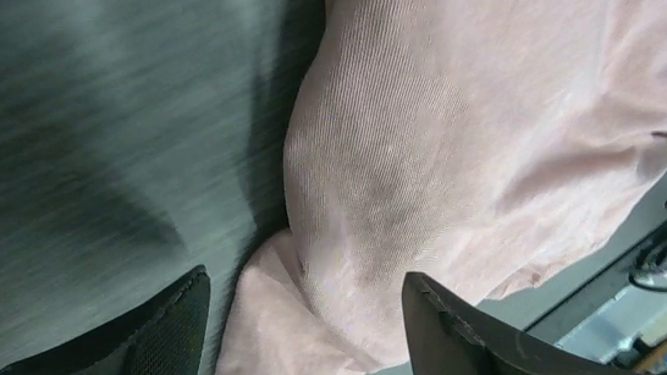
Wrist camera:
What's the along-axis gap between the gripper tips and the pink cloth seen at (x=507, y=78)? The pink cloth seen at (x=507, y=78): 3.5 centimetres.
Is the pointing axis of your fingers within 3.1 centimetres of the pink cloth seen at (x=507, y=78)? True or false? False.
